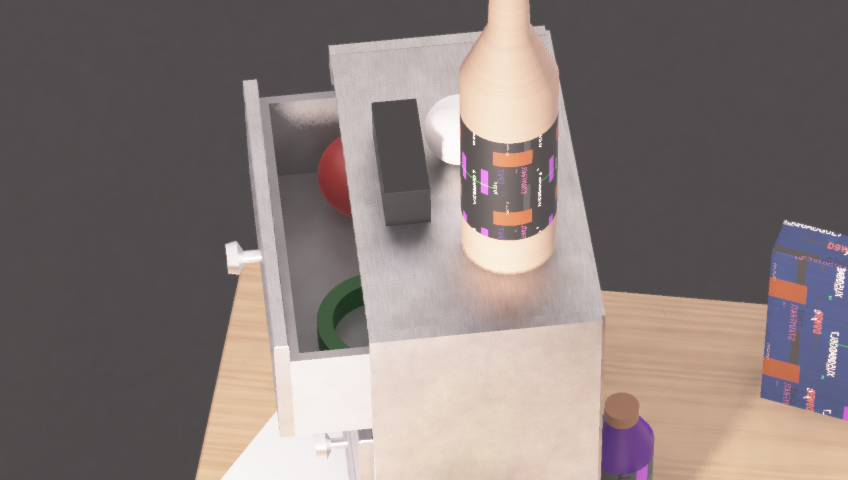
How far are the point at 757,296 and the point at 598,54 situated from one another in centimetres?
44.0

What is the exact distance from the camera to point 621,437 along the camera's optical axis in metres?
3.153

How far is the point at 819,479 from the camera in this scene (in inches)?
128.80

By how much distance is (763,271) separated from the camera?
436.2 centimetres

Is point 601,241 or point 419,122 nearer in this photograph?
point 419,122

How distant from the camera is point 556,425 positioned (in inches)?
117.01

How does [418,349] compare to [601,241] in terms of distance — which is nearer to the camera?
[418,349]

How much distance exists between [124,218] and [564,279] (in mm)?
1595

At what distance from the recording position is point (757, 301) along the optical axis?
433.0 cm

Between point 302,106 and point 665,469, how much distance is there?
48.2 cm

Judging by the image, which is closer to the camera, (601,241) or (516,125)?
(516,125)

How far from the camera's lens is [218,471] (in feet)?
10.790

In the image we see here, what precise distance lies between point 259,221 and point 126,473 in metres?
1.243

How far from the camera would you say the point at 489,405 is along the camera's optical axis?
2944mm

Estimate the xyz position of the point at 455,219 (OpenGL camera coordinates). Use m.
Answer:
(0.025, 0.016, -2.958)

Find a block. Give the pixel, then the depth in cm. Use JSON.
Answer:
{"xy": [401, 162], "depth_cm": 294.8}

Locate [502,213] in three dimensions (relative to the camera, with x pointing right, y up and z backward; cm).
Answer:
(6.1, 2.1, -286.5)

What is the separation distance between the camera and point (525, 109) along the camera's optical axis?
2.781m
